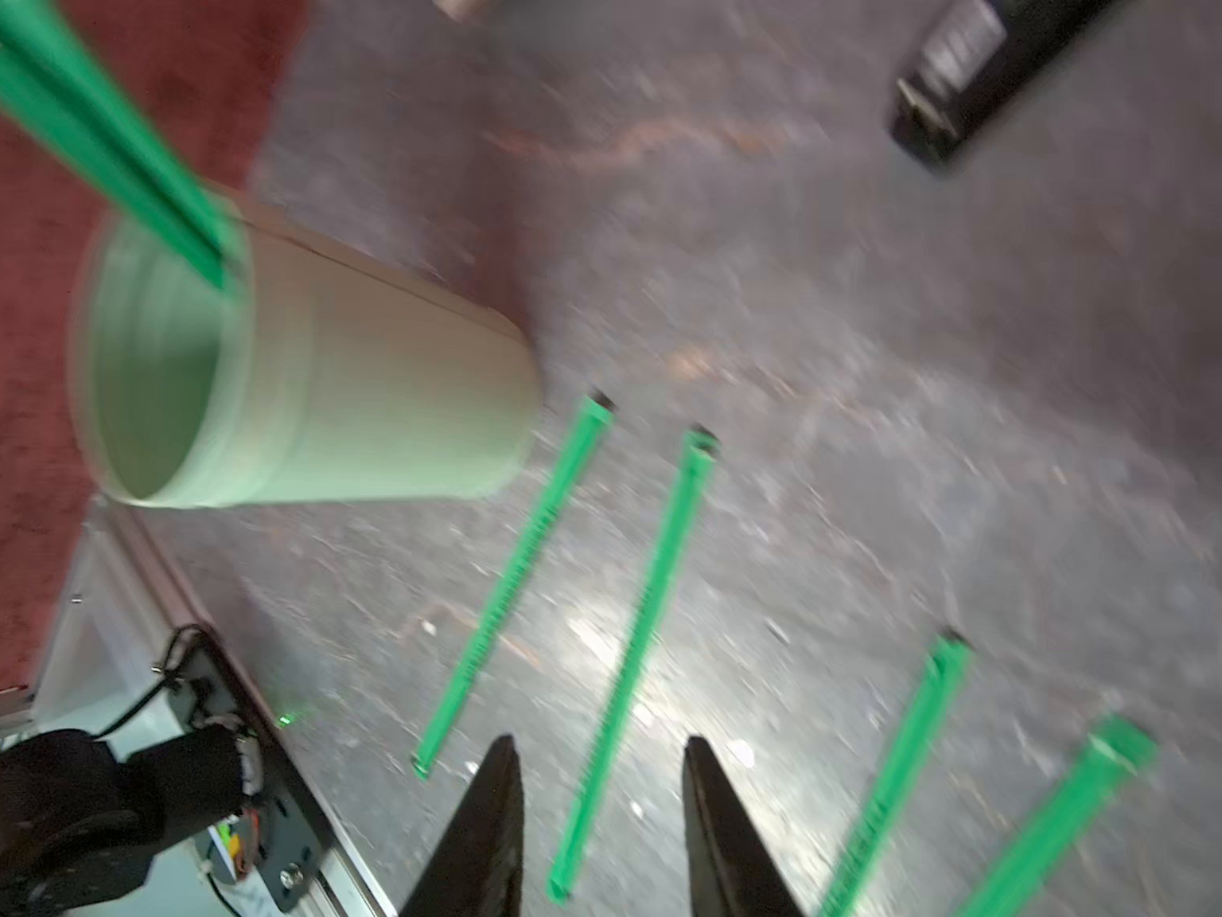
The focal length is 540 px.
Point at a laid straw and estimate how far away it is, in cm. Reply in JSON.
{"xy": [596, 412], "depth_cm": 27.8}
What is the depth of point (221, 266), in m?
0.19
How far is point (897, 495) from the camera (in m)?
0.22
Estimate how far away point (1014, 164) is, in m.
0.20
